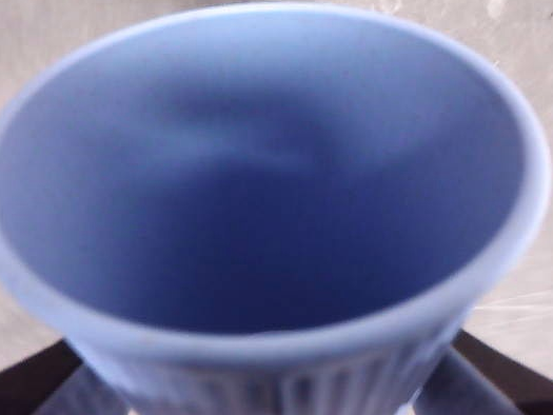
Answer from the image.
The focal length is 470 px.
> Camera-wise, the empty cup at pixel (255,203) or the spot at pixel (322,41), which is closer? Return JSON.
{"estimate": "spot at pixel (322,41)"}
> So how far away from us is the spot at pixel (354,367) in this picture? (Unit: inches) Return JSON.
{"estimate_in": 2.4}
> Give me the depth of the spot at pixel (256,216). (Unit: inches) Return JSON.
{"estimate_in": 5.5}
> Say how far the empty cup at pixel (255,203) is from the spot at pixel (90,95). (Unit: inches) Return JSON.
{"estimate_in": 2.2}
